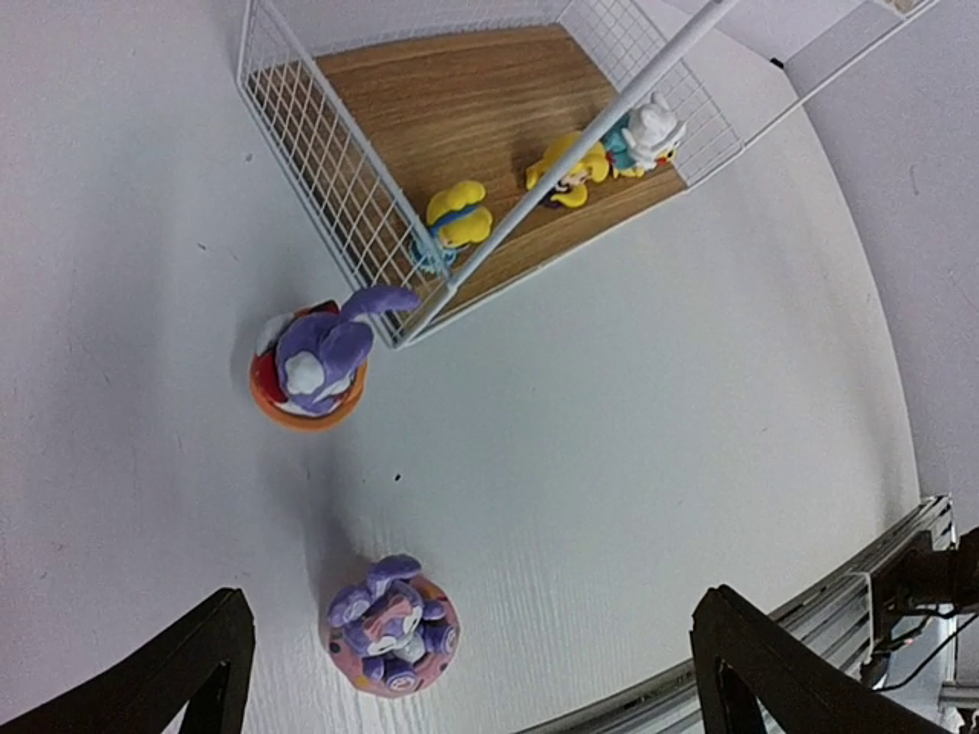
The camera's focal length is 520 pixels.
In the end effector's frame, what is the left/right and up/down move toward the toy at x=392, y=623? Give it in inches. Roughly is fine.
Move the gripper 1 inch to the left and 3 inches down.
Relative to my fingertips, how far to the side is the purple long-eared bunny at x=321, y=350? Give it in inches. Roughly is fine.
Maybe 2 inches to the left.
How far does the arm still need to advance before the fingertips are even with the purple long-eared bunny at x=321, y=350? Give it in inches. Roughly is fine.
Approximately 3 inches.
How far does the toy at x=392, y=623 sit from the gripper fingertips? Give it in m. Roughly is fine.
I'd put it at 0.11 metres.
